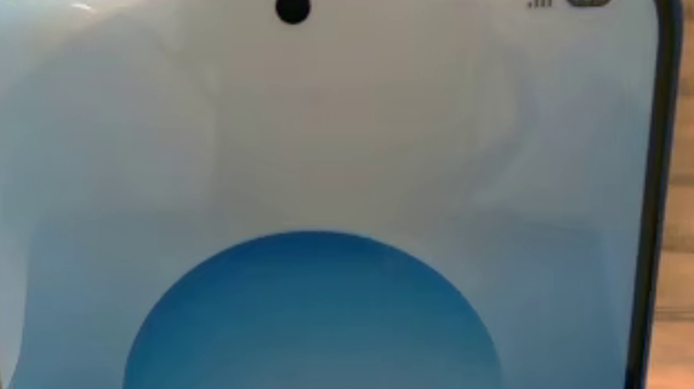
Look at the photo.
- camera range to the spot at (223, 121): 7.2 cm
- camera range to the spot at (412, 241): 7.5 cm
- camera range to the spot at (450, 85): 7.2 cm
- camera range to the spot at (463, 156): 7.3 cm
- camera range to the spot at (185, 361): 7.8 cm
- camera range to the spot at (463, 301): 7.7 cm
